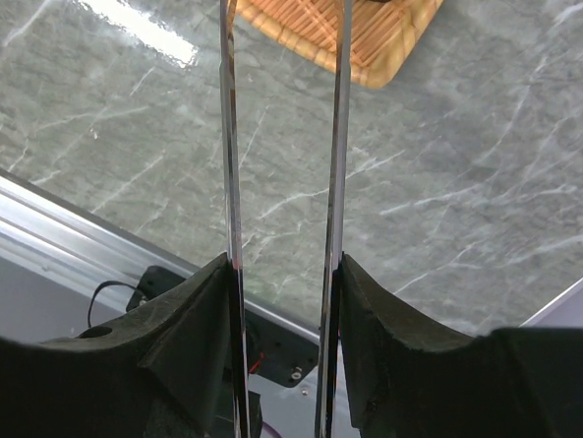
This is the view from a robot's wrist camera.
Looking through the camera, point x=195, y=131 is about 30.1 centimeters away.
The image puts point x=382, y=219 at a depth of 32.8 centimeters.
Point x=440, y=192 has a depth from the camera of 31.1 centimeters.
From the look of it, point x=551, y=119 is 27.5 centimeters from the camera.
